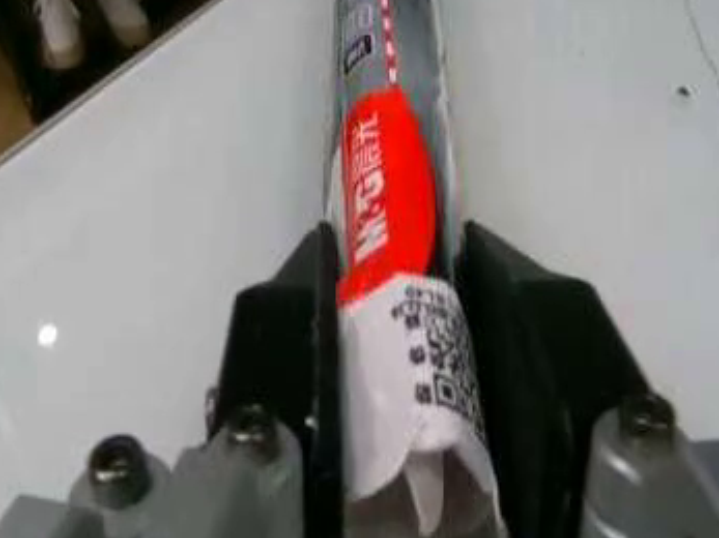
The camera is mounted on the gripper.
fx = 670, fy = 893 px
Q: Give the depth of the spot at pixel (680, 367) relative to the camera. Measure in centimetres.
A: Depth: 11.9 cm.
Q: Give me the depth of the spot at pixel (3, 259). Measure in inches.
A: Approximately 6.0 in.
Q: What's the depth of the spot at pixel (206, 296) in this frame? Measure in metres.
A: 0.139 m or so.
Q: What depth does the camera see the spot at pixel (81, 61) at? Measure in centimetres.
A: Depth: 154.9 cm.
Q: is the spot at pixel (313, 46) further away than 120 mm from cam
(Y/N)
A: Y.
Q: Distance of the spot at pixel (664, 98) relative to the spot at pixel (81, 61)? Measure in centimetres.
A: Estimated: 159.8 cm.
